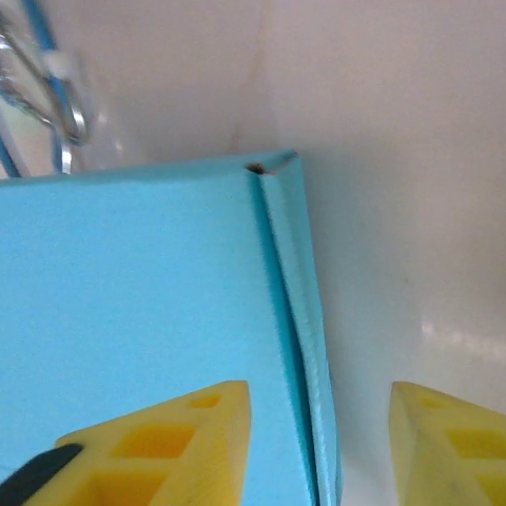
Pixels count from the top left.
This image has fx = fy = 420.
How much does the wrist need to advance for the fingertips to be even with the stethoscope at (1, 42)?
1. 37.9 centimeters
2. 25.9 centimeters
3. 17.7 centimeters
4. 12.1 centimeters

2

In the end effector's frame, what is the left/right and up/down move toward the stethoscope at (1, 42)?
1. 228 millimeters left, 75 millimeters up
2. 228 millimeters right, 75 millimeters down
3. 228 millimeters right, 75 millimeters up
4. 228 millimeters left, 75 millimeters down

1

